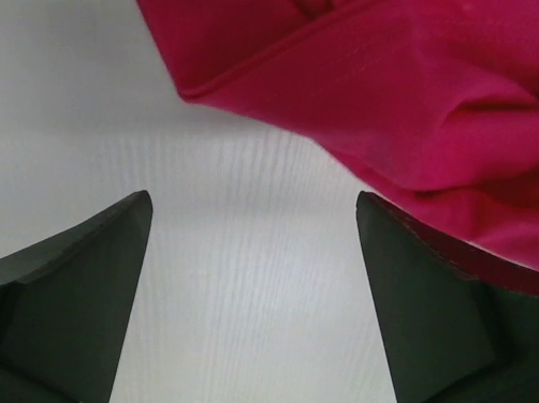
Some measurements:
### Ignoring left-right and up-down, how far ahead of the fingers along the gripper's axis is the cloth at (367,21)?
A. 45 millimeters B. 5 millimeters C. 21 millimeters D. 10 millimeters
A

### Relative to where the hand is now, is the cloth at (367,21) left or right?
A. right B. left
A

